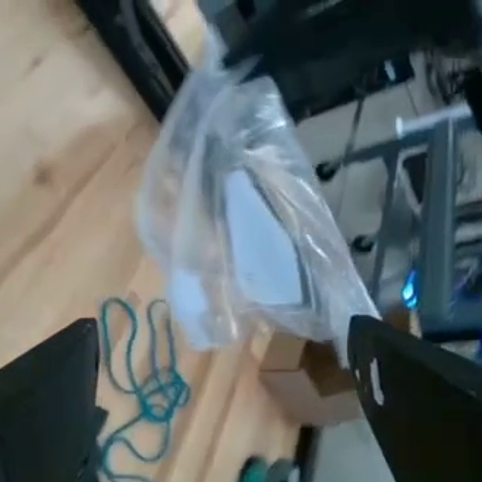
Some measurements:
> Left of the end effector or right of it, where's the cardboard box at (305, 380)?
right
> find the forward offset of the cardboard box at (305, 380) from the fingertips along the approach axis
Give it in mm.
347 mm
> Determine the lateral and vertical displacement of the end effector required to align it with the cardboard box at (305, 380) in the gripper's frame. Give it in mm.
123 mm to the right / 249 mm down
